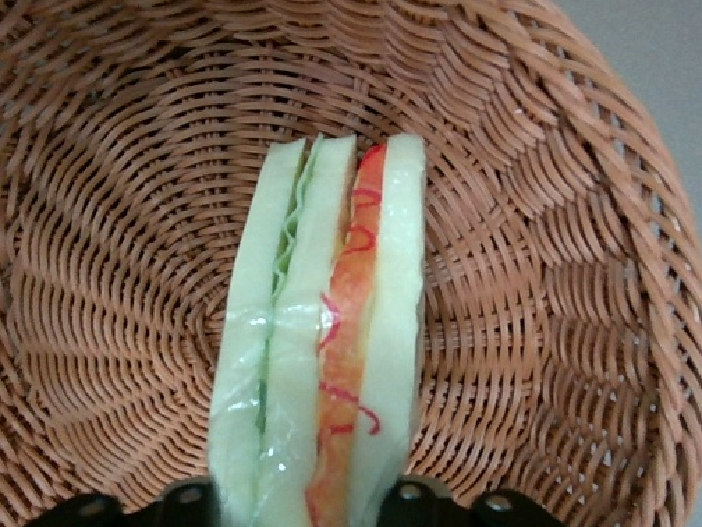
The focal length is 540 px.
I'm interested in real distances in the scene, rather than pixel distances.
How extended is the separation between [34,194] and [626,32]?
0.746 ft

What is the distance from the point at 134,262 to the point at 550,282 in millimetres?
155

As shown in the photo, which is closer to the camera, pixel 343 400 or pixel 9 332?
pixel 343 400

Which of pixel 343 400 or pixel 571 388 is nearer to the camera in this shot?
pixel 343 400

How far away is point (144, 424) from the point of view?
228mm

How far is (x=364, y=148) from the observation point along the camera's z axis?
0.188 meters

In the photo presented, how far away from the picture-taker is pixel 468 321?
7.59 inches

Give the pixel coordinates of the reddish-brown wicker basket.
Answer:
(96, 188)

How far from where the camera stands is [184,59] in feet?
0.632

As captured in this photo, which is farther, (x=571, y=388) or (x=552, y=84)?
(x=571, y=388)

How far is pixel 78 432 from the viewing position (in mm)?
235

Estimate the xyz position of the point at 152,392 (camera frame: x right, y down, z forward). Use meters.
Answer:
(-0.080, 0.052, 0.224)

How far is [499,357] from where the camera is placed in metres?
0.194

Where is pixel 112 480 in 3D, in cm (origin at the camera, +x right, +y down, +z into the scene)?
(-10.3, 9.3, 24.0)

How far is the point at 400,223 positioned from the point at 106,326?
0.457 feet

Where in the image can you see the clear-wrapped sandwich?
(326, 356)

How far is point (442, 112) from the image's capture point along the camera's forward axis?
178mm

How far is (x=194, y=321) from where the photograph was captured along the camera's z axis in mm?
213

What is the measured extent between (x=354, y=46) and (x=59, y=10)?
0.297ft
